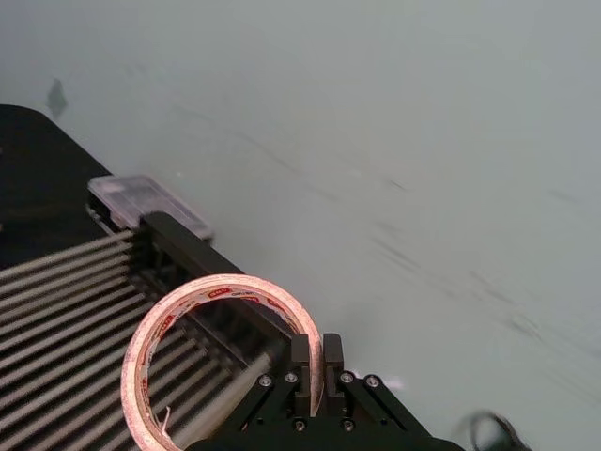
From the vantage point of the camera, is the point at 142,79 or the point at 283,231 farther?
the point at 142,79

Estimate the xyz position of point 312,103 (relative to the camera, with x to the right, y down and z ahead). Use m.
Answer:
(0.010, -0.131, 0.380)

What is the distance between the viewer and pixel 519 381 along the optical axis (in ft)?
1.07

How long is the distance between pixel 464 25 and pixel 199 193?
1.212 feet

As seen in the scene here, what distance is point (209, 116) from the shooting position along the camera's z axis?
1.539 feet

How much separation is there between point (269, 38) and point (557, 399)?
17.27 inches

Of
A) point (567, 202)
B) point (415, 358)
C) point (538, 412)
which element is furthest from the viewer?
point (415, 358)

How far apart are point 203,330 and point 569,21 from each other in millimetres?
403

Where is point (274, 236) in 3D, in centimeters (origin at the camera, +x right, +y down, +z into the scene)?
(-3.4, 0.6, 45.2)

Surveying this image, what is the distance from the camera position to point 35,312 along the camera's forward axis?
0.34 m

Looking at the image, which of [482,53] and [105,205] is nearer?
[482,53]

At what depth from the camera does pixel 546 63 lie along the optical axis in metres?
0.26

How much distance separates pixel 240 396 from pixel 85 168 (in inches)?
19.87

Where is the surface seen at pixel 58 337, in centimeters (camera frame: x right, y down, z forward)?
(-22.0, 9.6, 33.0)

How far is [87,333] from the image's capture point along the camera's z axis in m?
0.35

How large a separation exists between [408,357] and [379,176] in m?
0.19

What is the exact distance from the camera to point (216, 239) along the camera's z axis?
0.51 metres

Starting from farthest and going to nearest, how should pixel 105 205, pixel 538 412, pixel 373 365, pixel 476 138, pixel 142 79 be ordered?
pixel 142 79 > pixel 105 205 > pixel 373 365 > pixel 538 412 > pixel 476 138

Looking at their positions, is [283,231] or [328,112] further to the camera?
[283,231]

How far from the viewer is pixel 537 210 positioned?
287 mm

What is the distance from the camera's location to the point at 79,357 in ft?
1.05

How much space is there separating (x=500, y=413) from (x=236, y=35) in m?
0.48

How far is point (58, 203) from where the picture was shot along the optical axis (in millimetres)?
508
